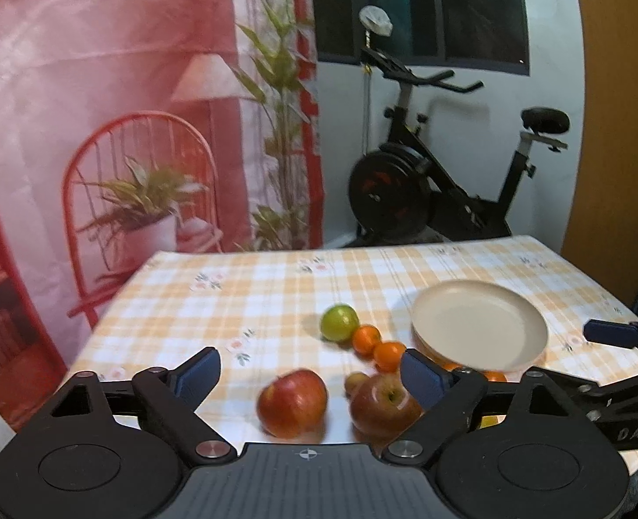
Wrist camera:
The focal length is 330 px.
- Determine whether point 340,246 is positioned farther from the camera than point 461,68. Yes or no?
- yes
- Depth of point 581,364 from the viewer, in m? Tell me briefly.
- The depth is 0.31 m.
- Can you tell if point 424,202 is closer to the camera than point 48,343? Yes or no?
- no
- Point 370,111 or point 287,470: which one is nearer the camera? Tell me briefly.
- I'd say point 287,470.
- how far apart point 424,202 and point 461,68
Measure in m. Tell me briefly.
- approx 0.71 m
